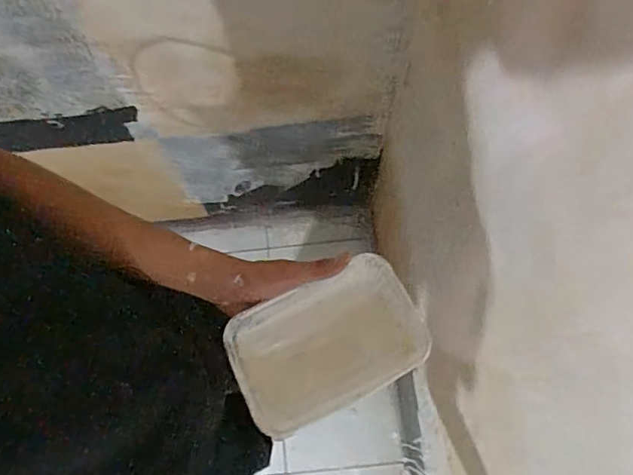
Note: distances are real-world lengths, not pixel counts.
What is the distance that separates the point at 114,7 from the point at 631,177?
64.8 centimetres

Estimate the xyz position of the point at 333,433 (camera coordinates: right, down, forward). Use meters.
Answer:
(0.041, 0.488, 1.292)

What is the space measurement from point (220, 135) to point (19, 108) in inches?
13.68

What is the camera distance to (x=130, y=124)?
3.025ft

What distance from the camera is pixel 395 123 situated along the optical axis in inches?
39.93

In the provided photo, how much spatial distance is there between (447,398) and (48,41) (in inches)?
30.53

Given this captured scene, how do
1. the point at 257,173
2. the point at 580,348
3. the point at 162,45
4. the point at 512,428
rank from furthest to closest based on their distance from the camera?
the point at 257,173
the point at 162,45
the point at 512,428
the point at 580,348

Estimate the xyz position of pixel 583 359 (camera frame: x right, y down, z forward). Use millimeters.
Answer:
(180, 82, 357)

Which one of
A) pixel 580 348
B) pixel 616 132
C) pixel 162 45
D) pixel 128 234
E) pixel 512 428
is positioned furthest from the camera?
pixel 162 45

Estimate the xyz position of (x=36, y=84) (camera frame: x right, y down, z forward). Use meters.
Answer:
(-0.438, -0.239, 0.797)

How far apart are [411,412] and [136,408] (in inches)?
36.89

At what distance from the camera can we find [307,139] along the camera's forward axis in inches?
41.41

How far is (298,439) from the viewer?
129.7 centimetres

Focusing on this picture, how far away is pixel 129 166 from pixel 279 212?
40.6 centimetres

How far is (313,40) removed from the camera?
0.767 metres

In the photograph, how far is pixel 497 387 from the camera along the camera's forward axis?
55.4cm

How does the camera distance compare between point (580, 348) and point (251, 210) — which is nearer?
point (580, 348)

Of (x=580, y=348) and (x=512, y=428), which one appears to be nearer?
(x=580, y=348)

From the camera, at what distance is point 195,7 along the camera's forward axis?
68.6cm

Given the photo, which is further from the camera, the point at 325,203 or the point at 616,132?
the point at 325,203

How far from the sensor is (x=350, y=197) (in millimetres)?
1334

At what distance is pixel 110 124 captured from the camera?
0.917 m

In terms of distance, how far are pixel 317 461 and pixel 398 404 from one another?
0.792ft
